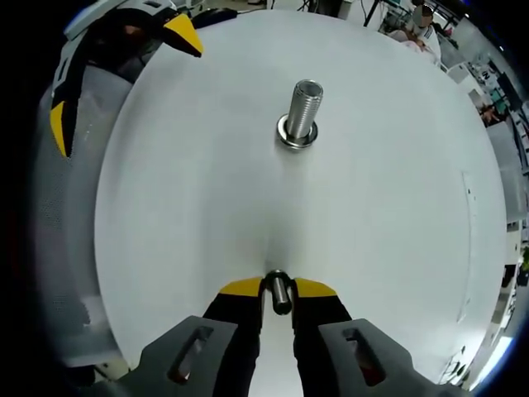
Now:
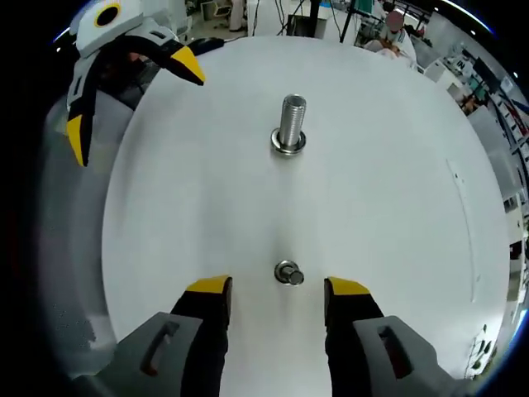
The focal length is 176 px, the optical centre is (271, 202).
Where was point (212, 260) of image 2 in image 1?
[207, 257]
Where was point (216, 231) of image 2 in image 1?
[212, 226]
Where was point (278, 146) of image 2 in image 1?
[284, 137]
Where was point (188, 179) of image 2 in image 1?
[185, 167]
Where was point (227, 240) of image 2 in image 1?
[223, 237]
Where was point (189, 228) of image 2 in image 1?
[184, 221]
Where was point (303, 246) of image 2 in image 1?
[302, 250]
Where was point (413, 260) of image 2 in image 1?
[410, 272]
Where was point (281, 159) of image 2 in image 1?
[287, 152]
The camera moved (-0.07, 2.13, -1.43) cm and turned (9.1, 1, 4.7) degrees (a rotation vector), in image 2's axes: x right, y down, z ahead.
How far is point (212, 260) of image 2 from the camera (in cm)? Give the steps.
Match in image 1: (207, 257)
Lens distortion: too large to triangulate
Depth by eye: about 14.3 cm
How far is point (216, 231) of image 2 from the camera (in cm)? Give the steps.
Match in image 1: (212, 226)
Lens distortion: small
With the camera's turn undone = (212, 226) rotated by (-9.1, -1, -4.7) degrees = (210, 261)
Disparity in y = 261 - 231 = 30 px
Pixels from centre = 261 - 202 = 59 px
Depth = (focal length * move down - pixels from centre * move ahead) / disparity = (176 * 2.13 - 59 * (-1.43)) / 30 = (374.88 - (-84.37)) / 30 = 459.25 / 30 = 15.3 cm
